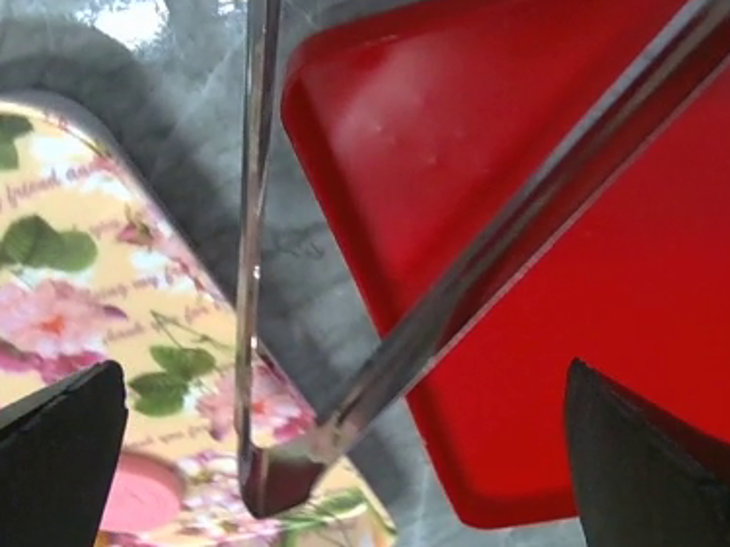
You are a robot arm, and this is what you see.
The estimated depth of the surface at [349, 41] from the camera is 6.1 inches.
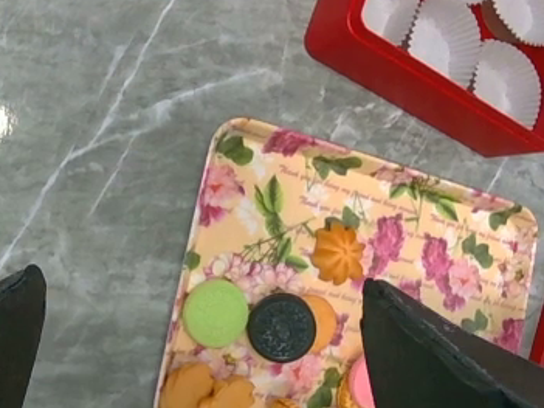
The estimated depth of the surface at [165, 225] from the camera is 15.2 inches.
